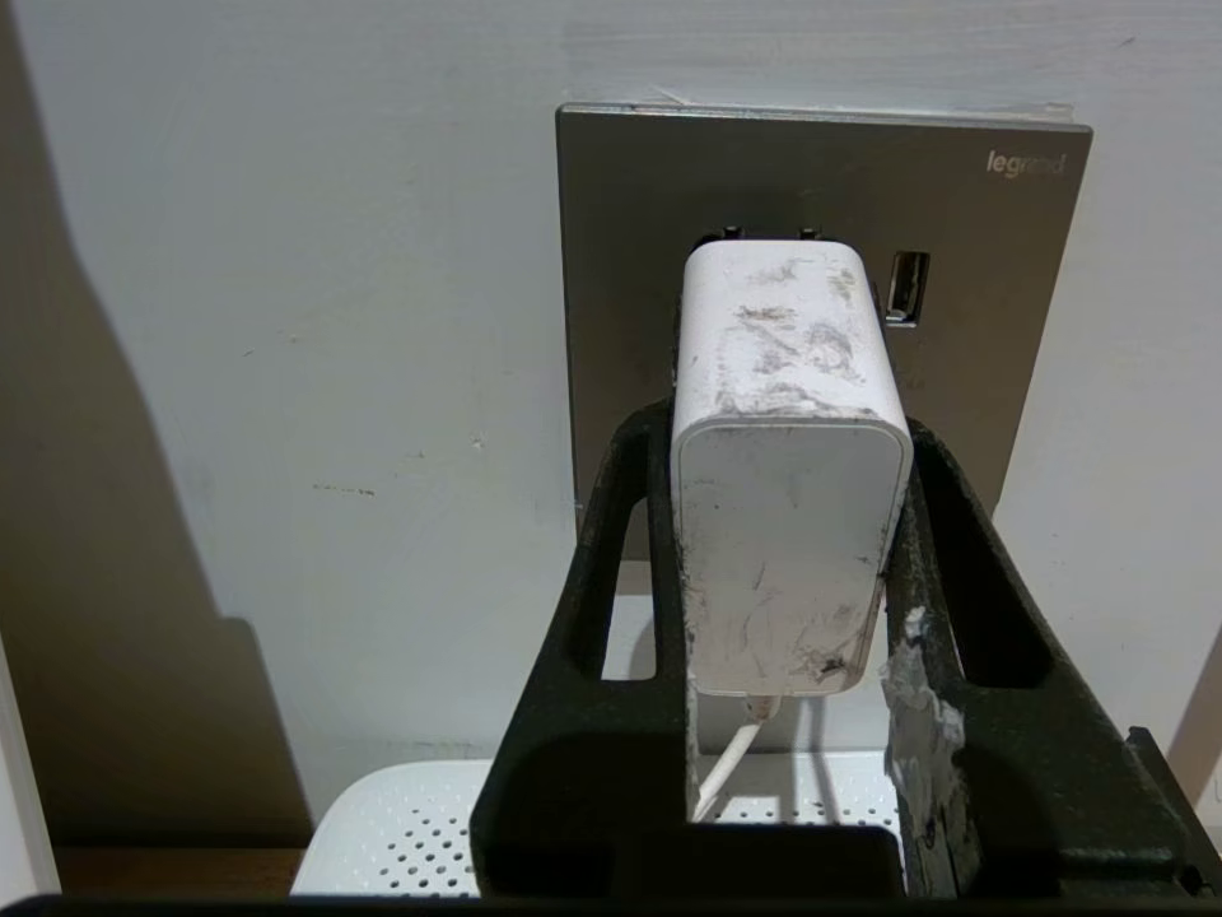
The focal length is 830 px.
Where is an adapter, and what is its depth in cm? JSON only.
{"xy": [786, 510], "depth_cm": 10.7}
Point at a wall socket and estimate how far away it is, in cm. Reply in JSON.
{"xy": [653, 229], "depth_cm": 14.1}
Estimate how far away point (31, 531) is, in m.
0.177
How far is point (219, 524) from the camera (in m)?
0.177
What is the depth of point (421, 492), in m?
0.173
